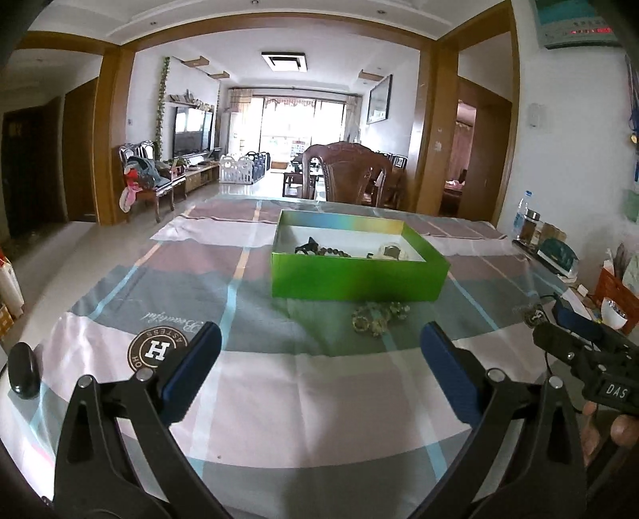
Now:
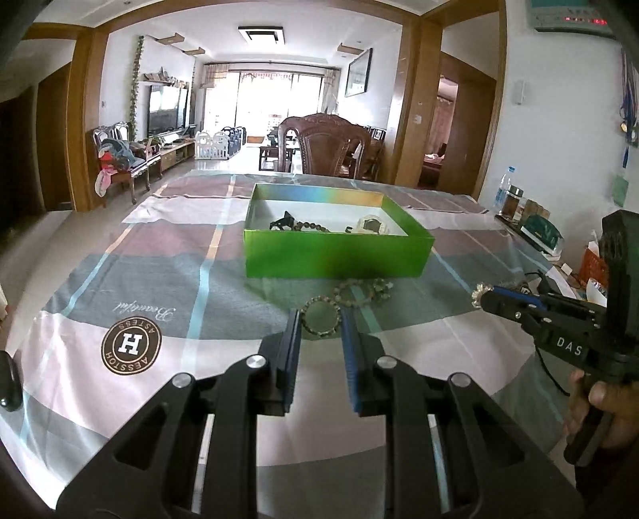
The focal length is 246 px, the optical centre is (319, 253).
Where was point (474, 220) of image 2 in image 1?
[491, 246]
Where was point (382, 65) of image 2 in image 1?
[402, 92]
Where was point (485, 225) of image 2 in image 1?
[503, 250]
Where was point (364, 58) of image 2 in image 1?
[384, 85]
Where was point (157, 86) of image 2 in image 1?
[183, 108]
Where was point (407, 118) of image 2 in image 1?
[428, 145]
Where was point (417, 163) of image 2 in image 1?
[438, 191]
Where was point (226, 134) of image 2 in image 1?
[250, 159]
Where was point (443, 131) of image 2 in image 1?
[463, 156]
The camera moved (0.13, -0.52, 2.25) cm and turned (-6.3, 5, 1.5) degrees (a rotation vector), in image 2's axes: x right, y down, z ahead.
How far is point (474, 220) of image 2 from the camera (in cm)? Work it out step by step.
Match in image 1: (491, 246)
Lens distortion: too large to triangulate
Depth by eye ~ 70.6 cm
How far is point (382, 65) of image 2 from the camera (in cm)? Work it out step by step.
Match in image 1: (402, 92)
Lens distortion: too large to triangulate
Depth by eye ~ 263.5 cm
